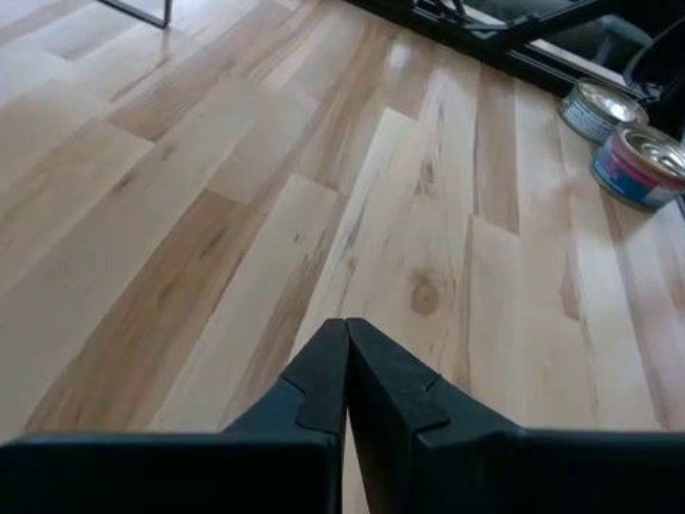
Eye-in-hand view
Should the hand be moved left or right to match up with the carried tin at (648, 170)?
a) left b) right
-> b) right
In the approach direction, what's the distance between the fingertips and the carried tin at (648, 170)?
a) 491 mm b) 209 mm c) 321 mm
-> c) 321 mm
